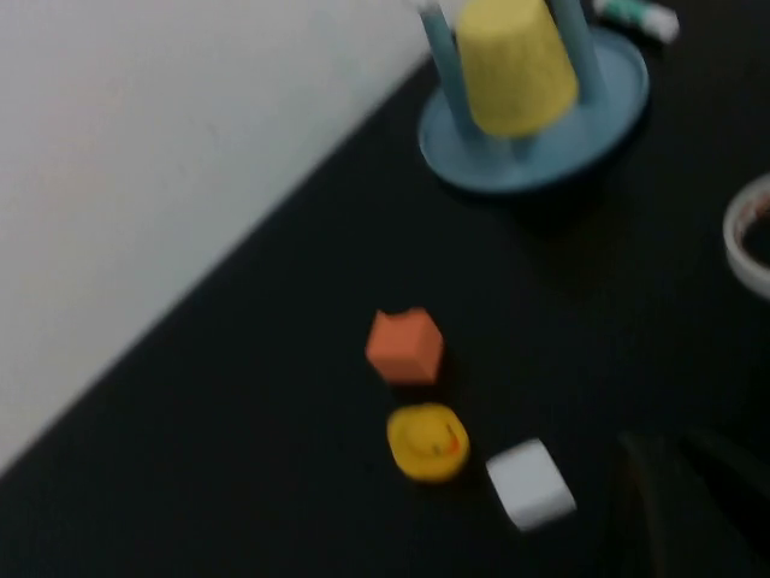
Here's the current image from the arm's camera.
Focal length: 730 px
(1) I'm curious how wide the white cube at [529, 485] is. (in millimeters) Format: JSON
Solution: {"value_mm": 37}
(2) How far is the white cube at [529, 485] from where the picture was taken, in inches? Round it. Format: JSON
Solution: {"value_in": 16}
